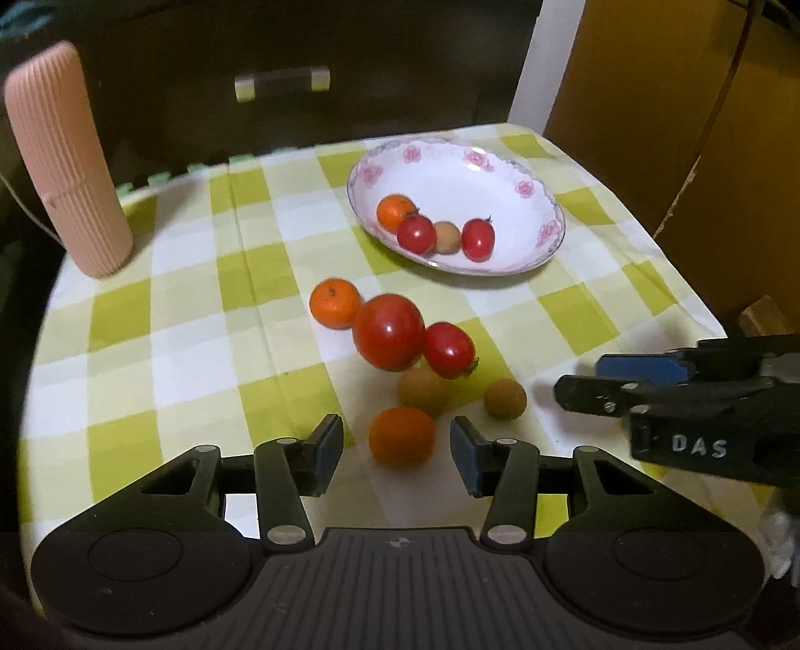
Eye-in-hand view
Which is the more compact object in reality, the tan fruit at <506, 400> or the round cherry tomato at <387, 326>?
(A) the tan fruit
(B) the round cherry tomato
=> (A) the tan fruit
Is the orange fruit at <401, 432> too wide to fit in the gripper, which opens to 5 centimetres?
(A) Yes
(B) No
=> (B) No
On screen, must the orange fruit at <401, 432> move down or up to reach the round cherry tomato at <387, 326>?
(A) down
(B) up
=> (B) up
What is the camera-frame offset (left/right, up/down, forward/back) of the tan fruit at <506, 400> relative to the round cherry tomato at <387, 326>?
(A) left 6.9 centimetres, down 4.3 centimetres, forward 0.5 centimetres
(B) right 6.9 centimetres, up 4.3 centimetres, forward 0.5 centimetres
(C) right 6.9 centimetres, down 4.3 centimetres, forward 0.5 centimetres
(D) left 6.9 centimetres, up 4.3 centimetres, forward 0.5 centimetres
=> (C) right 6.9 centimetres, down 4.3 centimetres, forward 0.5 centimetres
